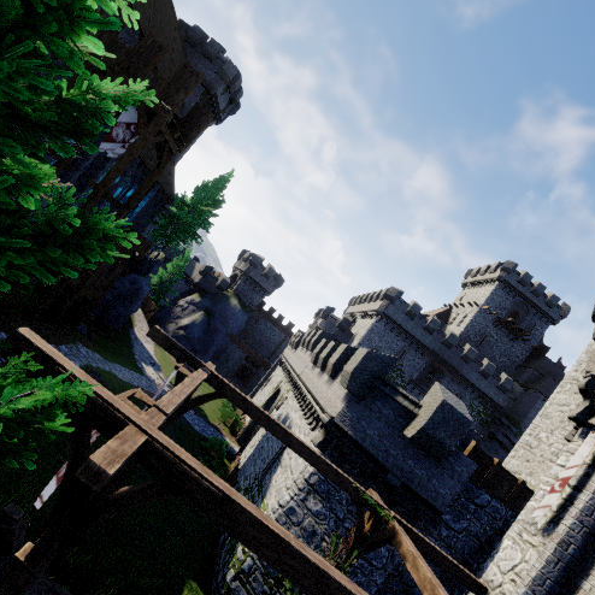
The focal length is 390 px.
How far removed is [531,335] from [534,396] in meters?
10.4

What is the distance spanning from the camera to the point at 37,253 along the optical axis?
1394mm

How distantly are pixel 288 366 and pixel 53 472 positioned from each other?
23804 millimetres

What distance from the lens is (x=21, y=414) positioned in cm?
214

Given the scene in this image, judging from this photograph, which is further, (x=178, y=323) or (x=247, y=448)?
(x=178, y=323)

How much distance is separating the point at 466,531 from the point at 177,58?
4016 centimetres

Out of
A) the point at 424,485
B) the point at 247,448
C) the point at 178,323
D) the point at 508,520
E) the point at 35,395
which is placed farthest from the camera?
the point at 178,323

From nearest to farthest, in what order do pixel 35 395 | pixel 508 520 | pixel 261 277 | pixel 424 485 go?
pixel 35 395 → pixel 424 485 → pixel 508 520 → pixel 261 277

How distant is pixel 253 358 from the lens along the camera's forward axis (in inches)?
2167

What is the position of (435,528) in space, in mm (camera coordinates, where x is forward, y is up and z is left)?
(14469, -8665, -5136)

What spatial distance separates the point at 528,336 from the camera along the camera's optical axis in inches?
2244

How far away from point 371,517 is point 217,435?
78.1 feet

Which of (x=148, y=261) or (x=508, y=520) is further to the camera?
(x=148, y=261)

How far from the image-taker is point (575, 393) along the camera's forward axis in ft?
56.4

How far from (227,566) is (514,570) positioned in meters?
10.8

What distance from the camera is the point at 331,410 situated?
646 inches

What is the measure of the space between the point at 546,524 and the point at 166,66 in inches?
1462

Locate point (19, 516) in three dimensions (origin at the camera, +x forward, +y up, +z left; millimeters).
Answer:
(8037, -4773, 6059)

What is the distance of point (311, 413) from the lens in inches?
790

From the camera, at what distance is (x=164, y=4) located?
29595 millimetres

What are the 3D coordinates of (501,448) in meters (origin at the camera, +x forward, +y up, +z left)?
(48.66, -18.90, -25.30)

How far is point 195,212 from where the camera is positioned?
1550 inches

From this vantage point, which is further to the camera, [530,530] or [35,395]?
[530,530]
